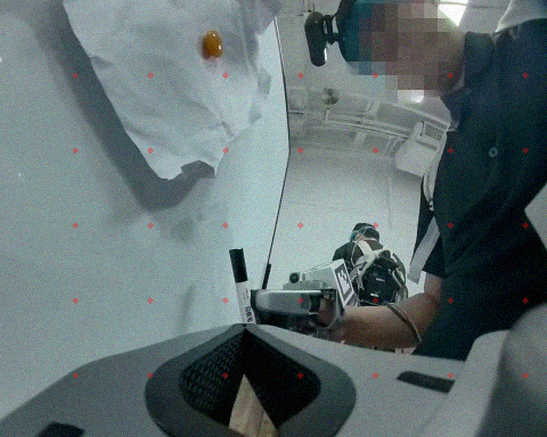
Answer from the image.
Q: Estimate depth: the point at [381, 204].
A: 2.329 metres
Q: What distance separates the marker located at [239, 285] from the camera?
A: 0.179 metres
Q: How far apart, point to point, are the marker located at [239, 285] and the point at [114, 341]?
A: 0.132 metres
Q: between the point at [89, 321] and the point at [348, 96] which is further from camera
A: The point at [348, 96]
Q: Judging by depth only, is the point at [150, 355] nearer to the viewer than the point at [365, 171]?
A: Yes
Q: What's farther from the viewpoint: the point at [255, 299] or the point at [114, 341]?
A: The point at [255, 299]
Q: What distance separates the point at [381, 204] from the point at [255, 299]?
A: 2.659 metres
